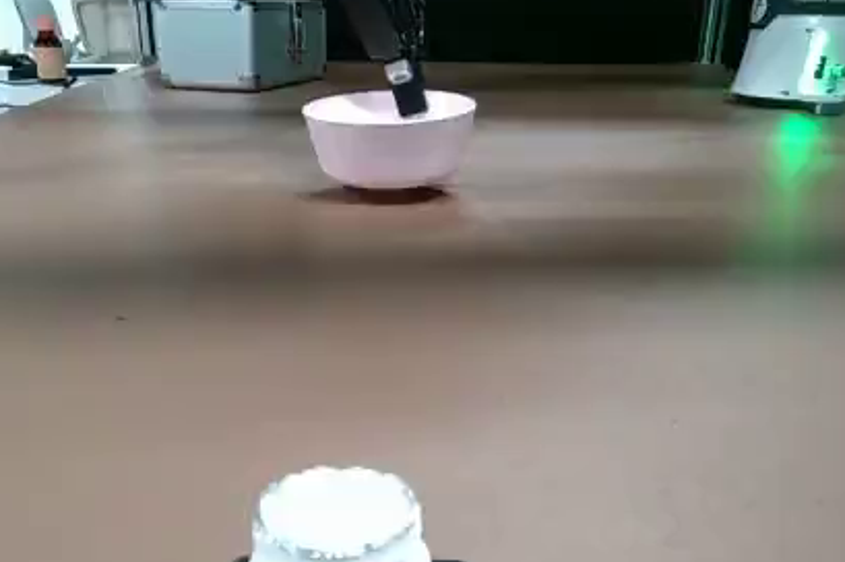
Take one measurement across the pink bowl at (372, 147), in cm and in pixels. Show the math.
Actual span ~ 9.9 cm
Edge pixels: (313, 140), (467, 140)
Span in pixels = 467 - 313 = 154 px
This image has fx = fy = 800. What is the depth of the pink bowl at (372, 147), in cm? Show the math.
Depth = focal length * actual span / span in pixels = 800 * 9.9 / 154 = 51.4 cm
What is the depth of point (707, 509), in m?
0.222
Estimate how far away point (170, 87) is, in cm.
115.9
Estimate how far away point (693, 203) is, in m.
0.548
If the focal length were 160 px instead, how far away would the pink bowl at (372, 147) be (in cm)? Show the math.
Depth = focal length * actual span / span in pixels = 160 * 9.9 / 154 = 10.3 cm
